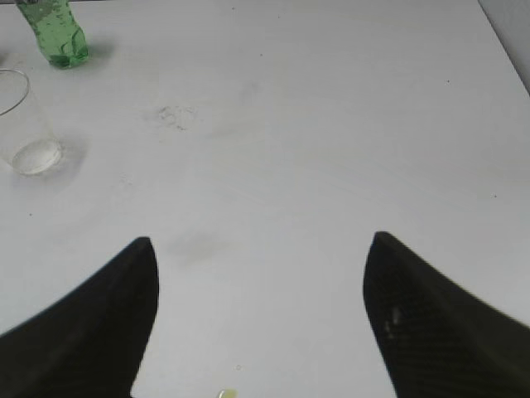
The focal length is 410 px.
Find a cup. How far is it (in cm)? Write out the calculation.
Pixel: (30, 147)
Endpoints: (30, 87), (30, 174)
Size in pixels = 174 - 87 = 87 px
True size ~ 9.4 cm
Distance = focal length * true size / size in pixels = 410 * 9.4 / 87 = 44.3 cm
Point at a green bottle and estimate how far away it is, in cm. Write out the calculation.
Pixel: (60, 35)
Endpoints: (36, 38), (74, 19)
Size in pixels = sqrt((74 - 36)**2 + (38 - 19)**2) = 42 px
True size ~ 5.3 cm
Distance = focal length * true size / size in pixels = 410 * 5.3 / 42 = 51.7 cm
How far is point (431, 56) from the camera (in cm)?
53.5
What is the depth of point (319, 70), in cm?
52.8
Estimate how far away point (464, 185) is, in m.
0.407
